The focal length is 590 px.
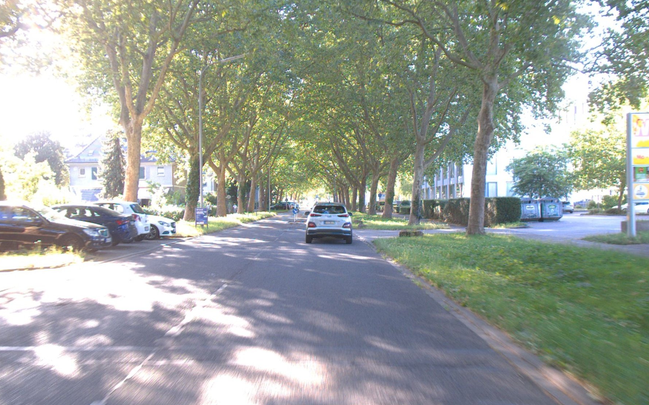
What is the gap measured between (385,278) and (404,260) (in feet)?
10.4

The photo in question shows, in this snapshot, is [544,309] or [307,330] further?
[544,309]

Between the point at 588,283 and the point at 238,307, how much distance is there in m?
5.56

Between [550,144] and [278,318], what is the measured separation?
239 ft

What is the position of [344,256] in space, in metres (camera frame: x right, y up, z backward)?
(0.59, -1.51, -17.09)

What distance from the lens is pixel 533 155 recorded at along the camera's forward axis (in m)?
72.9

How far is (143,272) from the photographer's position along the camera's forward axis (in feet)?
42.8

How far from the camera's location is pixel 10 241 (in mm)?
16229

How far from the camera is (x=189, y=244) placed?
22.3 m

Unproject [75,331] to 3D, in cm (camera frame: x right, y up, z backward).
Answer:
(-303, -149, -716)

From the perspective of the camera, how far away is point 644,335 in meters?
6.53

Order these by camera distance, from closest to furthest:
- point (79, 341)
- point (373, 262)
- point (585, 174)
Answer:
point (79, 341) < point (373, 262) < point (585, 174)

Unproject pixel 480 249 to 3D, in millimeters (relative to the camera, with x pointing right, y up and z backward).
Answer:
(4579, -1319, -17177)

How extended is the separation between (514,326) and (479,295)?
211cm

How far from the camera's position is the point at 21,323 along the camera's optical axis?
295 inches

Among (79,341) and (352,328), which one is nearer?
(79,341)

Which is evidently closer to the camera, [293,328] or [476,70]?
[293,328]

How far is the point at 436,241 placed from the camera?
21.2 m

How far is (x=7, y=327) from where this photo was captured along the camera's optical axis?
7300 millimetres

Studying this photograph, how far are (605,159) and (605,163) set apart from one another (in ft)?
1.20

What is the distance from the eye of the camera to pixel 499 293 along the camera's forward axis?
30.5ft

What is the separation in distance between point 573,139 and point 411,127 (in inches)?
833

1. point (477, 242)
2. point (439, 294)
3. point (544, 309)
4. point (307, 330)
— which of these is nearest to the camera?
point (307, 330)
